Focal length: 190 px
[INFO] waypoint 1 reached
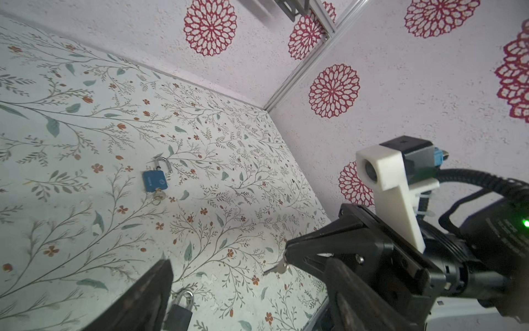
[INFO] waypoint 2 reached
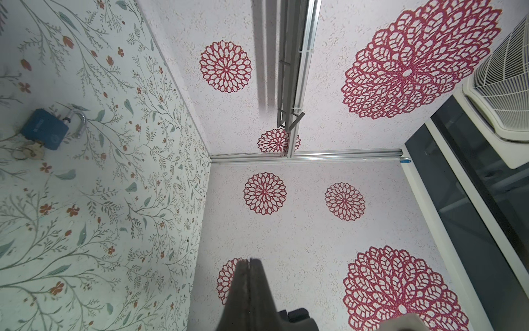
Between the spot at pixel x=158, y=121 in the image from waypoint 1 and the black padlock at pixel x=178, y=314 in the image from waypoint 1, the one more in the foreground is the black padlock at pixel x=178, y=314 in the image from waypoint 1.
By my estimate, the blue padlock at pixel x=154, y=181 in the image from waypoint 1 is 0.345 m from the camera.
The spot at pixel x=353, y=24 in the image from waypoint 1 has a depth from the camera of 0.725 m.
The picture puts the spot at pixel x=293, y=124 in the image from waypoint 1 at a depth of 0.908 m.
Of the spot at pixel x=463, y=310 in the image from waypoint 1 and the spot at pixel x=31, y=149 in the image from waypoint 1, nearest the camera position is the spot at pixel x=463, y=310 in the image from waypoint 1.
